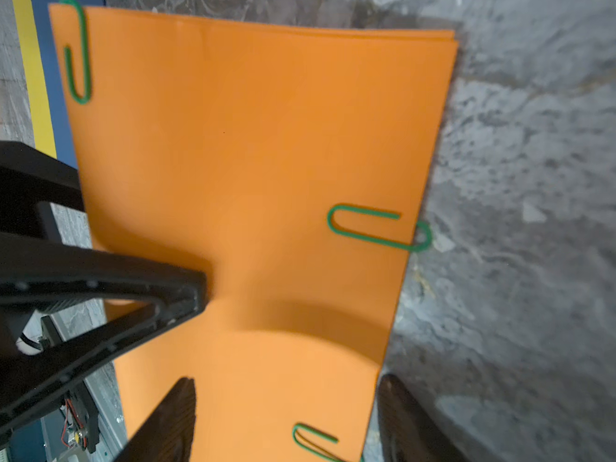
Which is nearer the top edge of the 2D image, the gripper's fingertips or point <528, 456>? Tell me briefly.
The gripper's fingertips are nearer the top of the 2D image than point <528, 456>.
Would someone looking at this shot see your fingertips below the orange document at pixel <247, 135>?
Yes.
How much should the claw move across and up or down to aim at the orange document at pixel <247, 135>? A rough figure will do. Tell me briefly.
It needs 1 inch to the left and 3 inches up.
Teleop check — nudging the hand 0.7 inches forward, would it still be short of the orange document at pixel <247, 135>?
yes
